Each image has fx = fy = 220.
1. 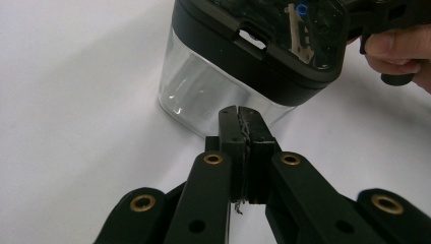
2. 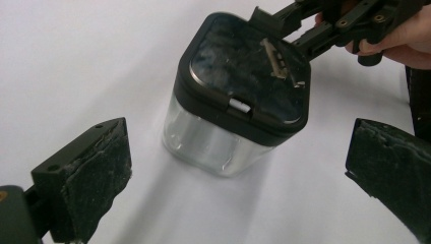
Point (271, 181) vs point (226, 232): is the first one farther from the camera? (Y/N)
Y.
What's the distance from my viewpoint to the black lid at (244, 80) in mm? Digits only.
114
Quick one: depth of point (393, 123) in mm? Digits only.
286
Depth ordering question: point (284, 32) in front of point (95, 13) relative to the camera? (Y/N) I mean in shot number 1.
Y.
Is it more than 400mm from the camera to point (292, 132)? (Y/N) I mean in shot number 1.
N.
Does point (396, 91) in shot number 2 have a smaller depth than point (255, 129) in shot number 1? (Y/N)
N.
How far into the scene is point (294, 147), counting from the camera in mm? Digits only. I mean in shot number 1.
171
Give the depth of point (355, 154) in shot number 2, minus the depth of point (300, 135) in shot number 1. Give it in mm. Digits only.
-96
